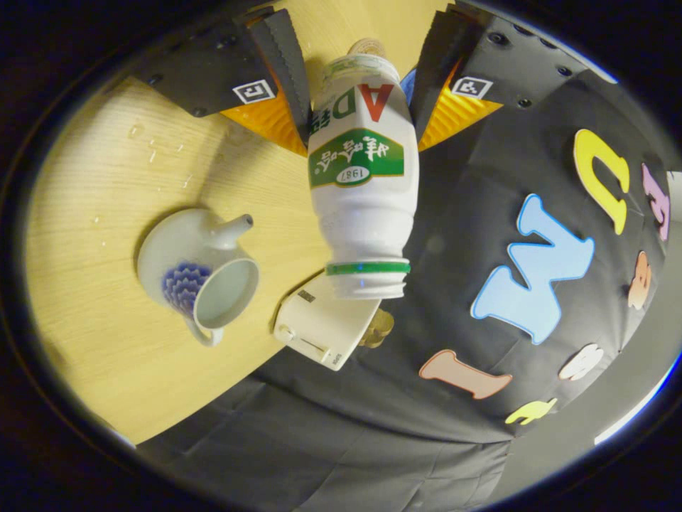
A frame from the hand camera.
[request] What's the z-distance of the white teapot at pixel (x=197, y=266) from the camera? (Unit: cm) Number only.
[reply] 10.6
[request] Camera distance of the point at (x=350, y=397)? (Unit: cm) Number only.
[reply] 58.2
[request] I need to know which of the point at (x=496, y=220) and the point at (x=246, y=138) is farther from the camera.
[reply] point at (x=496, y=220)
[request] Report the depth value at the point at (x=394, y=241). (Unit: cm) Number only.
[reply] 9.5
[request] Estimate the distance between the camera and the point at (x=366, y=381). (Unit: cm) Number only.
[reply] 61.9
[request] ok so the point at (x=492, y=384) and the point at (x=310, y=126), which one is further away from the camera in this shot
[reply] point at (x=492, y=384)
